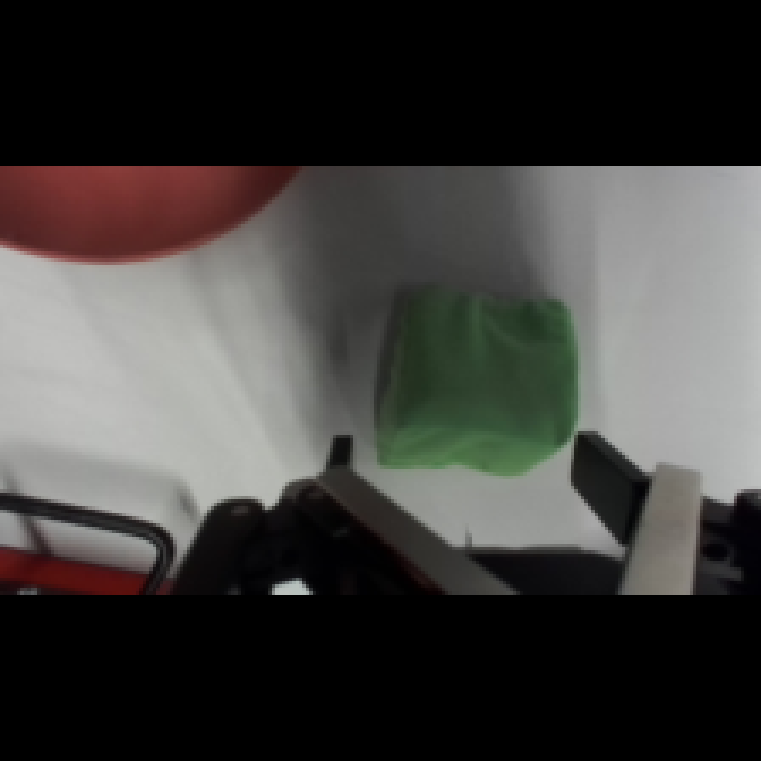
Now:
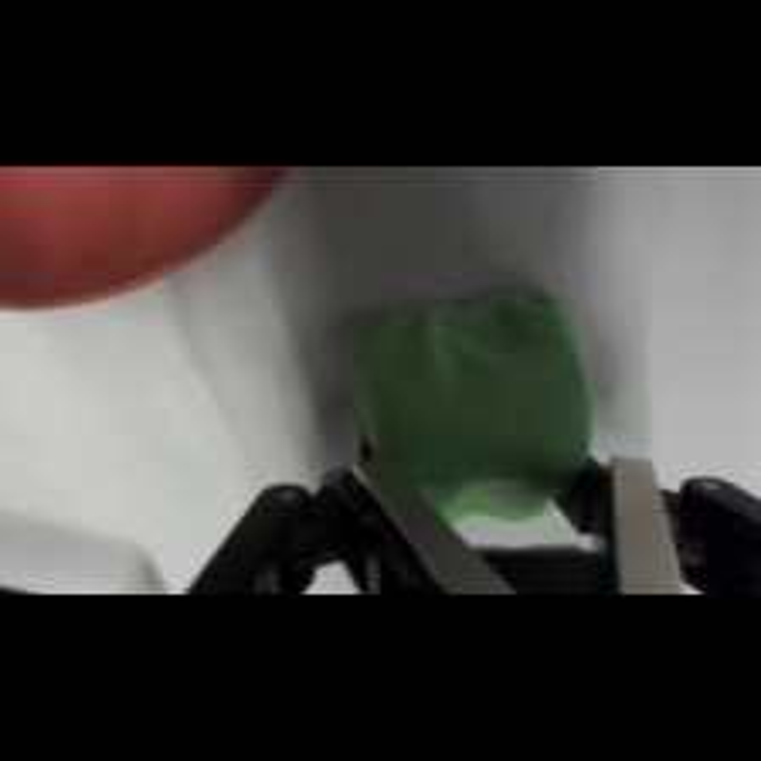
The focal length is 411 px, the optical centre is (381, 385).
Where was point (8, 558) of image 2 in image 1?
[64, 489]
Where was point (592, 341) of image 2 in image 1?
[548, 291]
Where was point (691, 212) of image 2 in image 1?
[623, 183]
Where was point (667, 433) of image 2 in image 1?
[610, 367]
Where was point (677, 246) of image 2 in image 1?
[614, 211]
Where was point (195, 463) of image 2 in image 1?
[223, 402]
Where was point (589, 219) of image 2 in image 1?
[543, 190]
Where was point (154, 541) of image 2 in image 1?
[189, 471]
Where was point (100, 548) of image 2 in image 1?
[143, 478]
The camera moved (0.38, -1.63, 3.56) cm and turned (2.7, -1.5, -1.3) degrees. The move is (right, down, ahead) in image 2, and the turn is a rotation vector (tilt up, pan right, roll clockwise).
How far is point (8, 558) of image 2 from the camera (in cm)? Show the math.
Same point in image 1: (64, 489)
Lens distortion: small
Corrected for the turn = (64, 489) rotated by (-2.7, 1.5, 1.3) degrees = (75, 501)
Disparity in x = 75 - 8 = 67 px
Pixels from centre = 75 - 381 = -306 px
Depth = (focal length * move right - pixels from centre * move ahead) / disparity = (411 * 0.38 - (-306) * 3.56) / 67 = (156.18 - (-1089.36)) / 67 = 1245.54 / 67 = 18.6 cm
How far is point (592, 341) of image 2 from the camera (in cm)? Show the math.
Same point in image 1: (548, 291)
Lens distortion: small
Corrected for the turn = (548, 291) rotated by (-2.7, 1.5, 1.3) degrees = (561, 314)
Disparity in x = 561 - 592 = -31 px
Pixels from centre = 561 - 381 = 180 px
Depth = (focal length * move right - pixels from centre * move ahead) / disparity = (411 * 0.38 - 180 * 3.56) / (-31) = (156.18 - 640.8) / (-31) = -484.62 / (-31) = 15.6 cm
